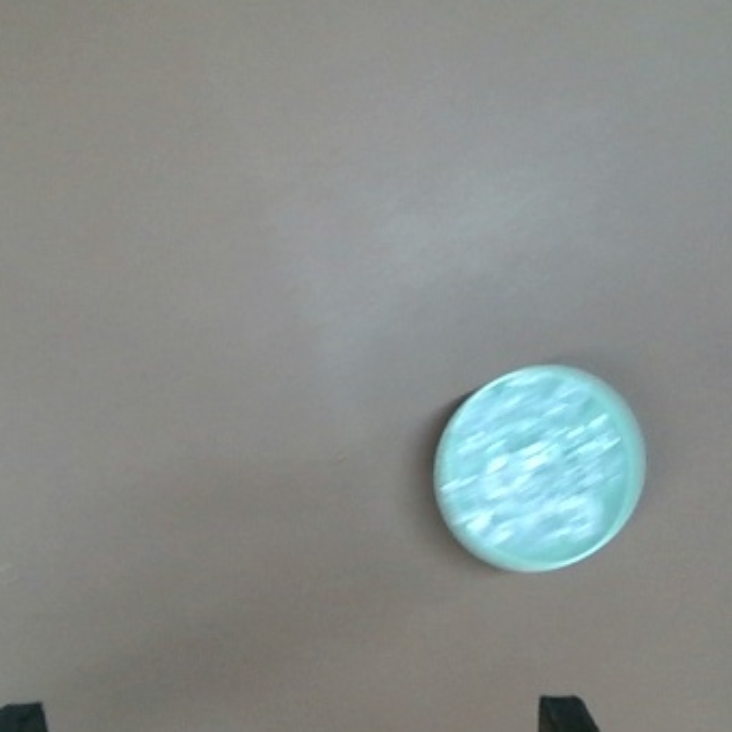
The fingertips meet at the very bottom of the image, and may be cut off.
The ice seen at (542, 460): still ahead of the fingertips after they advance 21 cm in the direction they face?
yes
